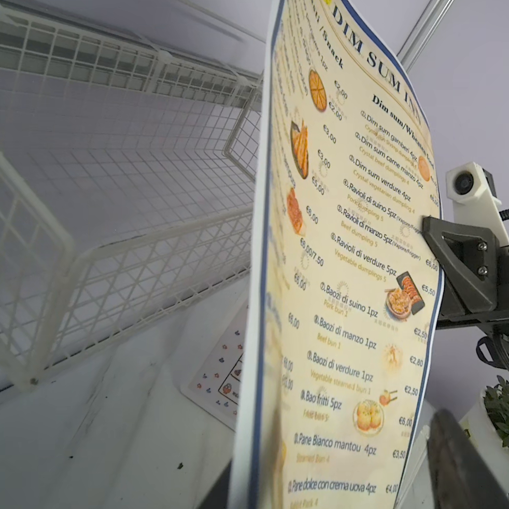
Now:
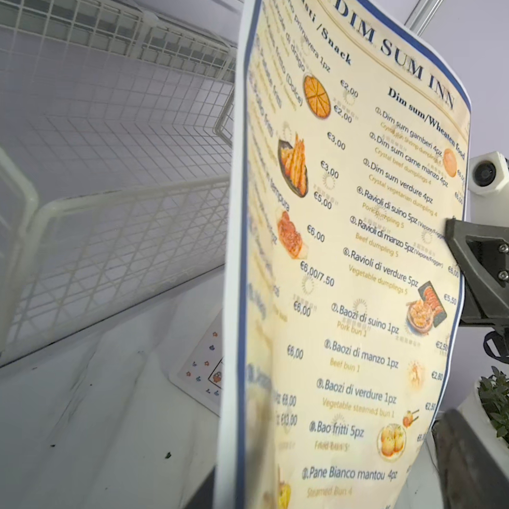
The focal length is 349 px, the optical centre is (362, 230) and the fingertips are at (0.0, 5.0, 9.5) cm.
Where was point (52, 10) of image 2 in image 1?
[77, 56]
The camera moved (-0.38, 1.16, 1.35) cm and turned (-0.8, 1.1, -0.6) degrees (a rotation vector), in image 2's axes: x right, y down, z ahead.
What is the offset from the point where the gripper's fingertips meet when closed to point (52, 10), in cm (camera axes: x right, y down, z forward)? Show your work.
Match in image 1: (77, 56)
Lens distortion: small
With the camera's turn undone = (77, 56) rotated by (0.8, -1.1, 0.6) degrees = (65, 44)
Disparity in y = 44 - 10 = 34 px
Pixels from centre = 44 - 230 = -186 px
Depth = (focal length × move down - pixels from centre × move ahead) / disparity = (349 × 1.16 - (-186) × 1.35) / 34 = (404.84 - (-251.1)) / 34 = 655.94 / 34 = 19.3 cm
Right of the camera ≈ -17.2 cm
Down from the camera ≈ -11.5 cm
From the fingertips = (right, down, depth) - fingertips = (-17.2, -11.5, 19.3) - (0.0, 5.0, 9.5) = (-17.2, -16.5, 9.8) cm
Between the fingers? no
